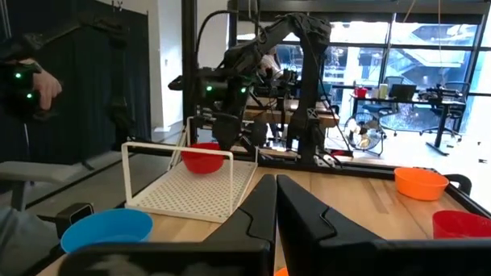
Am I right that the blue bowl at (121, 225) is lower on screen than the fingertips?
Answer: Yep
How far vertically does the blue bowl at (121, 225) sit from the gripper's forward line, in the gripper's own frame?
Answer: 222 millimeters down
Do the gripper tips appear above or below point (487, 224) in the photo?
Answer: Above
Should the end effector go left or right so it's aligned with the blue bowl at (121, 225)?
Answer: Left
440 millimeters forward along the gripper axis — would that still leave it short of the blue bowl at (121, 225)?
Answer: Nope
